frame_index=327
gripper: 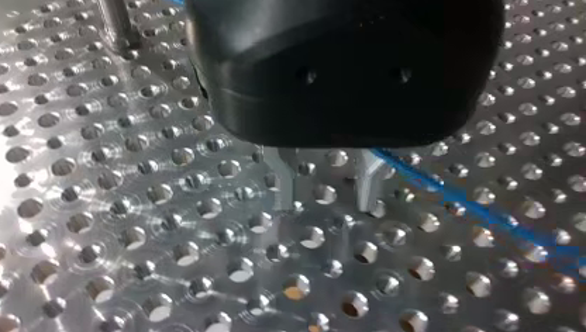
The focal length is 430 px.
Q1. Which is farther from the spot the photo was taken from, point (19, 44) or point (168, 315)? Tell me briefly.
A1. I think point (19, 44).

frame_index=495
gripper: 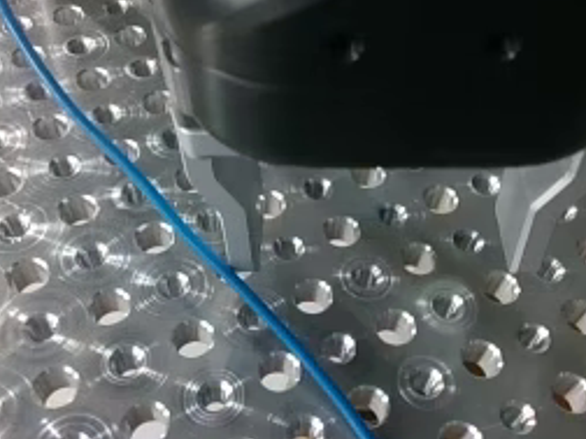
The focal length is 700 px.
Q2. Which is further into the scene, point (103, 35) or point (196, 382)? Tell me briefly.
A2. Point (103, 35) lies farther out.

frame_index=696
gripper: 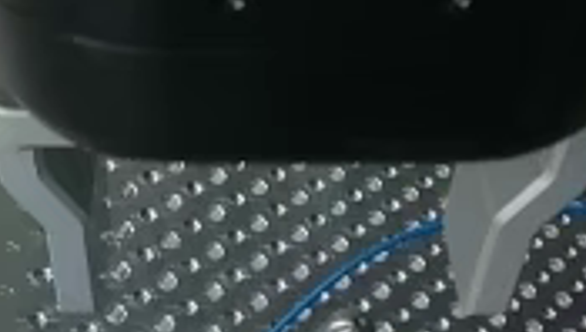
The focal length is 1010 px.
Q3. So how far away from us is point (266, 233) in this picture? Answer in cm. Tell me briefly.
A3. The camera is 44.5cm from point (266, 233).

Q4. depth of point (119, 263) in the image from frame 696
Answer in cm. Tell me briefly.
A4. Looks like 40.2cm.

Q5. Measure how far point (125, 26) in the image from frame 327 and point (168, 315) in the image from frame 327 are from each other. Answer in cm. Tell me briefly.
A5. Somewhere around 14.3cm.

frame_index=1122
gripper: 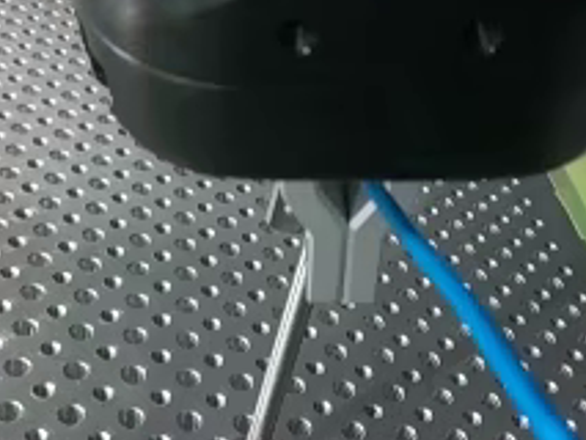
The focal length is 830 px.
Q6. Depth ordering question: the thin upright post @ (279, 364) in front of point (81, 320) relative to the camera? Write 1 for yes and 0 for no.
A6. 1

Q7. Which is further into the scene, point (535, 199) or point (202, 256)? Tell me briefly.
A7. Point (535, 199) lies farther out.

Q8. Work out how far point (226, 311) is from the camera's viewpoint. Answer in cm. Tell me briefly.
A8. About 34.3cm from the camera.

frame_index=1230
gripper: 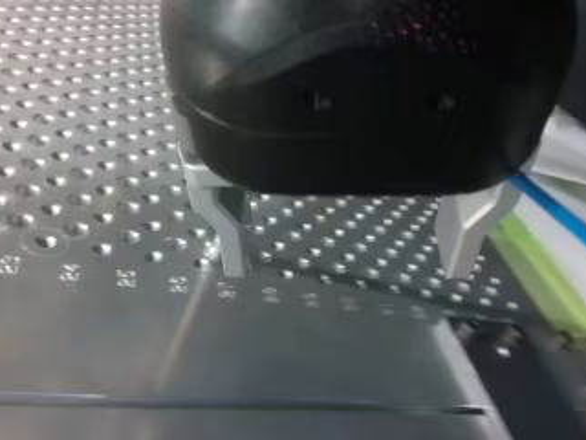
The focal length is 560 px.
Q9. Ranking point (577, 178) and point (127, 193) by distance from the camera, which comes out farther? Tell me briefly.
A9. That would be point (577, 178).

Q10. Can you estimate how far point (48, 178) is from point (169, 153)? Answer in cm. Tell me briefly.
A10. About 6.8cm.

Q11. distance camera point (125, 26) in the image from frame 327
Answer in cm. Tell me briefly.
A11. Its depth is about 21.0cm.

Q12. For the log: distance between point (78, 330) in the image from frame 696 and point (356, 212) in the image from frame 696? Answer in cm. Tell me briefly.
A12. That's roughly 15.3cm.

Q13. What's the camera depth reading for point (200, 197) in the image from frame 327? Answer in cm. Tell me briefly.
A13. 16.4cm.

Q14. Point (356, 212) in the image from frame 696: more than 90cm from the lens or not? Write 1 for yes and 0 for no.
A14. 0

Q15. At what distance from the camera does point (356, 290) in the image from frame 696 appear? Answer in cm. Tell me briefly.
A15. Looks like 44.8cm.

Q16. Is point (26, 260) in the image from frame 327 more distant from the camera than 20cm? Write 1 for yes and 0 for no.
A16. 0

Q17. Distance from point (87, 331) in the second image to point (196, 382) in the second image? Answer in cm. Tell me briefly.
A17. Just about 2.7cm.

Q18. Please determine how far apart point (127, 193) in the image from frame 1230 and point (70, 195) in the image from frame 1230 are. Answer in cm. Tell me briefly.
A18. I get 2.5cm.

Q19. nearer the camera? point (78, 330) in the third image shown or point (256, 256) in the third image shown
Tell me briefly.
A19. Point (78, 330) in the third image shown is in front.

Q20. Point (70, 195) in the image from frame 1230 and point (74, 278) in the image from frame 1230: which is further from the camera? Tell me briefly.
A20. My answer is point (70, 195) in the image from frame 1230.

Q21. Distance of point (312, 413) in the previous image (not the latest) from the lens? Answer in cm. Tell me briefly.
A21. It's roughly 30.3cm from the lens.

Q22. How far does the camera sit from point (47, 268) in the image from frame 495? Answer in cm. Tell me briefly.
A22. Somewhere near 16.3cm.

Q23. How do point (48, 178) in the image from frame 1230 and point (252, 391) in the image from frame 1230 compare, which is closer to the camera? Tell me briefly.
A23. Point (252, 391) in the image from frame 1230, by the look of it.

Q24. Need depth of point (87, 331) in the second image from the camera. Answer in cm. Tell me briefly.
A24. About 15.5cm from the camera.

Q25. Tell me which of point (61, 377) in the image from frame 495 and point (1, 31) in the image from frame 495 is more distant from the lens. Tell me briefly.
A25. Point (1, 31) in the image from frame 495 is deeper.

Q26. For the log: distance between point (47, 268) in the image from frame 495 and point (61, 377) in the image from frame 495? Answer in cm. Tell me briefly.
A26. Best guess: 2.7cm.

